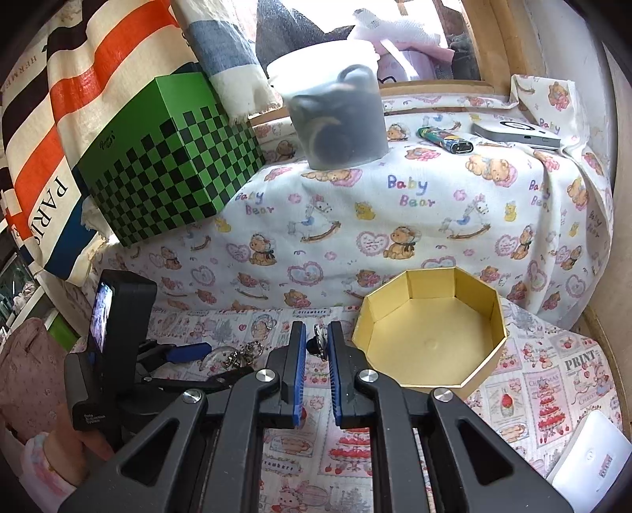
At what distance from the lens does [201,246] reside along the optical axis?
0.811 feet

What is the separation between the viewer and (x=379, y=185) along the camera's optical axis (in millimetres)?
171

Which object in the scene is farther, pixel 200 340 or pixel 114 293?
pixel 200 340

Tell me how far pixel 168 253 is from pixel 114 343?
0.18m

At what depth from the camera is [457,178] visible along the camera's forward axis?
152 mm

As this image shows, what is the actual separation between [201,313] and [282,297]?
5.41 inches

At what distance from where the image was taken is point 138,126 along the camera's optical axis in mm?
136

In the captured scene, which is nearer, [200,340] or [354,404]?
[354,404]

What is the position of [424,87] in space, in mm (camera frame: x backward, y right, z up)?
(-226, 139, 231)

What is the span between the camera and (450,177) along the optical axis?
6.06 inches

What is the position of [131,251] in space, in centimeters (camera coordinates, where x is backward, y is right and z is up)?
(-27.5, -26.6, 2.1)

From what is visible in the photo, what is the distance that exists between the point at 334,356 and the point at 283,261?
0.514ft

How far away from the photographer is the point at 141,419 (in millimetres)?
99

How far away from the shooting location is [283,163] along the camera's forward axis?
0.25 m

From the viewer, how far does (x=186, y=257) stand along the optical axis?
0.26 metres

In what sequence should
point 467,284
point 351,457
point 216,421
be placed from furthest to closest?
point 467,284 → point 351,457 → point 216,421

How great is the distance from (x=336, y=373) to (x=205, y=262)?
0.23m

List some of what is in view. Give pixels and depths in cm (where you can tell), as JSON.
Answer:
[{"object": "green checkered box", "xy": [170, 165], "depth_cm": 16.2}, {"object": "grey lidded tub", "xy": [335, 118], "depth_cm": 16.2}, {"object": "bangle", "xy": [215, 354]}, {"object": "striped bag", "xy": [47, 118]}, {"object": "empty gold octagonal box", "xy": [427, 339], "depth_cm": 19.5}, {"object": "lighter", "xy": [444, 140], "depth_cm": 17.0}]
